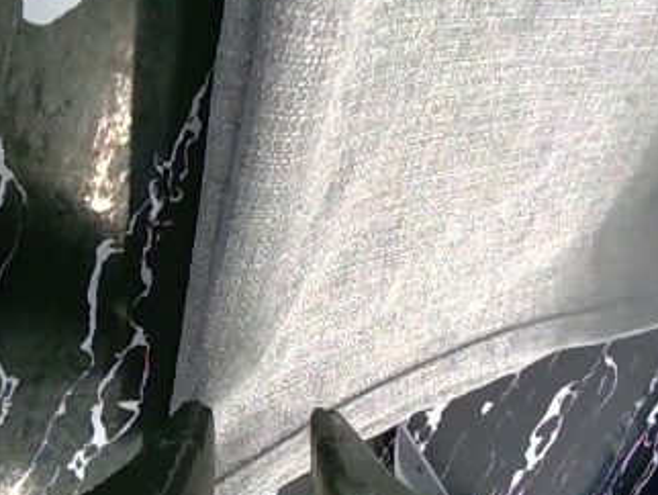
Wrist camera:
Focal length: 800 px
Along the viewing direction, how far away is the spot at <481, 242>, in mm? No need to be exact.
206 mm
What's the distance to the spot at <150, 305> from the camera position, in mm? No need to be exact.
146 mm
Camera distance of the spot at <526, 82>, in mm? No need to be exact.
188 mm
